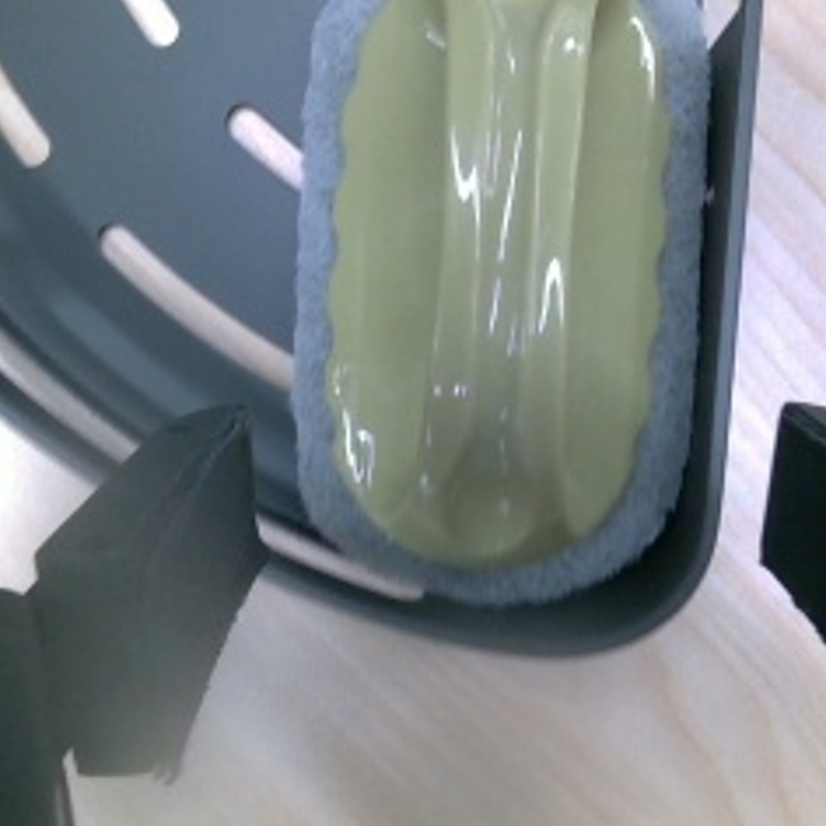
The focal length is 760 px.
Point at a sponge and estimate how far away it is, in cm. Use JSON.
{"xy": [509, 99], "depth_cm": 12.6}
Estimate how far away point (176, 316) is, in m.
0.176
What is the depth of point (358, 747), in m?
0.183
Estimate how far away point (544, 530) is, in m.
0.142
